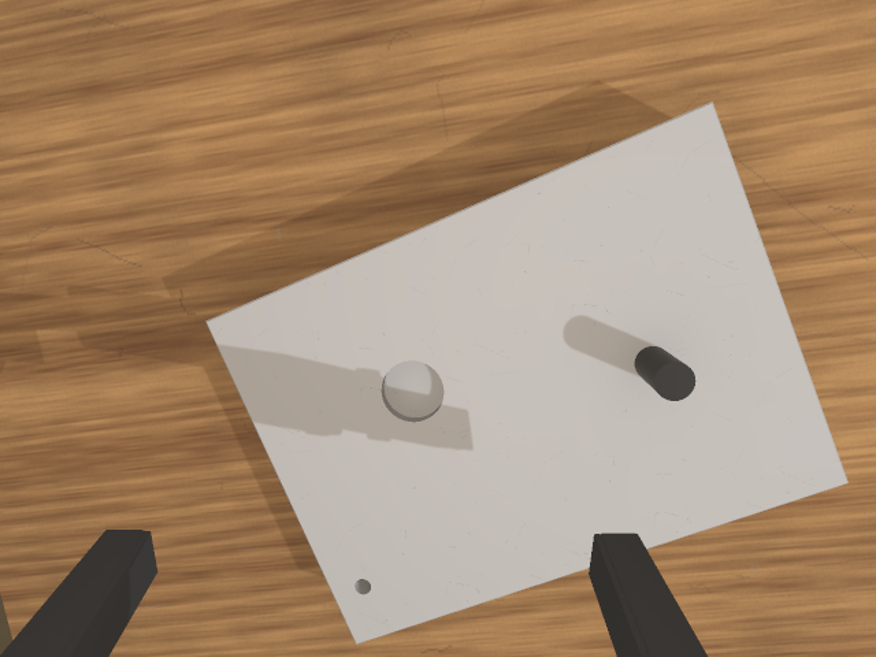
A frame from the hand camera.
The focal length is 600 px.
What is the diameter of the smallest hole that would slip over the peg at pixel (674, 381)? 0.010 meters
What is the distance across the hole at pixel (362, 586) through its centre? 0.005 meters
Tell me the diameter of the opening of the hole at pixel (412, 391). 0.018 meters
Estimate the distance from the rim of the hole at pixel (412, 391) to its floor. 0.004 meters
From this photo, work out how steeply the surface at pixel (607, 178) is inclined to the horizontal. 0 degrees
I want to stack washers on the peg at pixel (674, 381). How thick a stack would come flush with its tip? 0.021 meters
